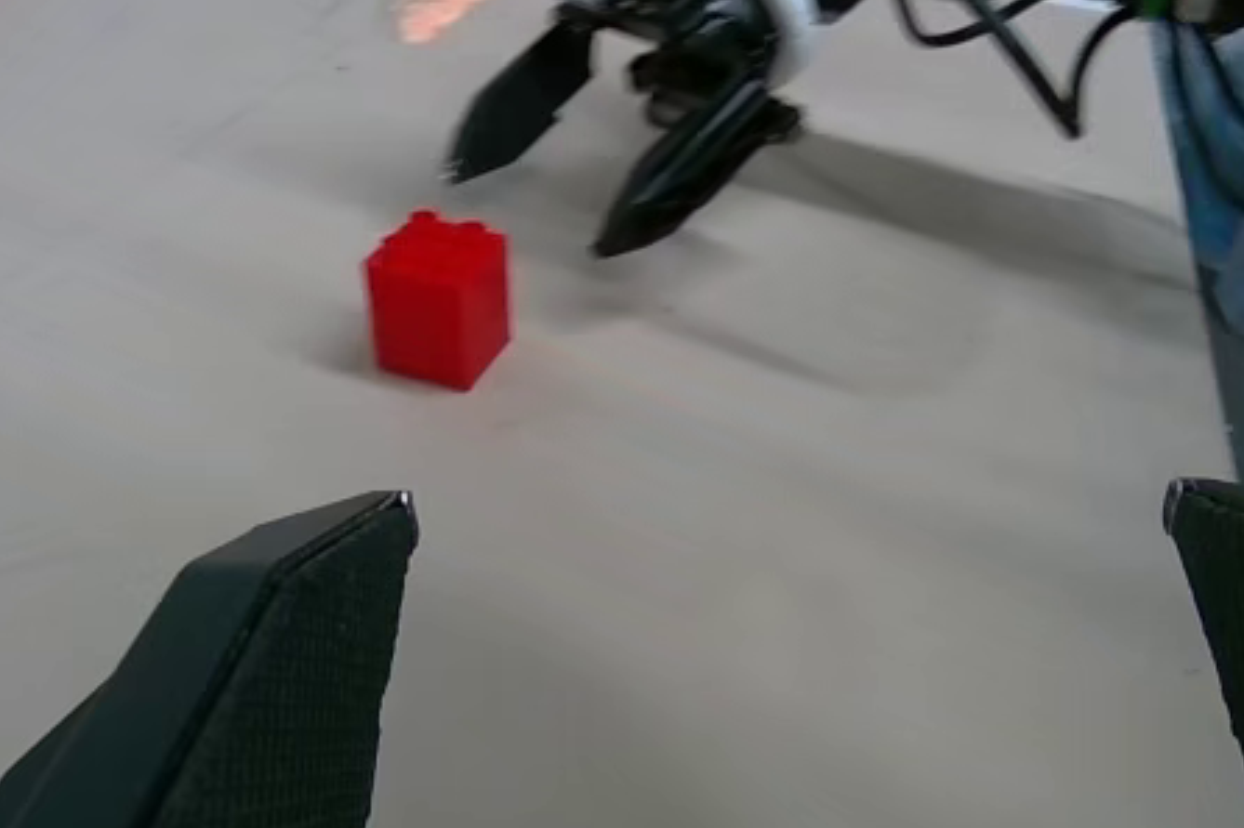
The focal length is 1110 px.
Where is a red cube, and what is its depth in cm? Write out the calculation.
Position in the image: (439, 296)
Edge pixels: (434, 212), (442, 385)
Size in the image = √((442 - 434)² + (385 - 212)²) = 173 px
Actual size ≈ 5.1 cm
Depth = focal length · actual size / size in the image = 1110 · 5.1 / 173 = 32.7 cm
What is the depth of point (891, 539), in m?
0.292
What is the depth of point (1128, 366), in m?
0.362
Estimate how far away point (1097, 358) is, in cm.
36.5
